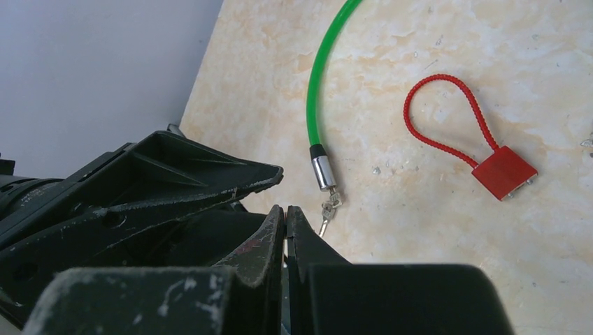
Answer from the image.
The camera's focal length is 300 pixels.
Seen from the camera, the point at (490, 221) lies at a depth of 25.2 cm.
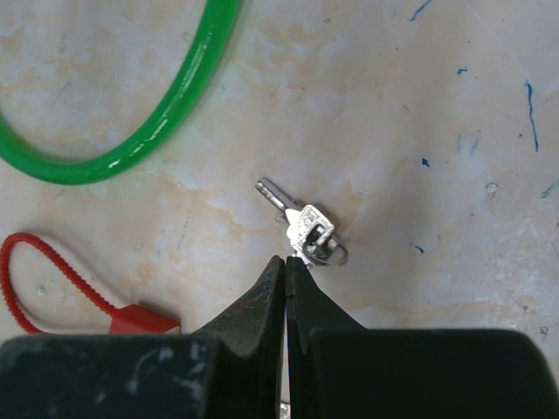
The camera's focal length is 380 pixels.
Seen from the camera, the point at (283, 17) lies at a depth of 15.9 cm.
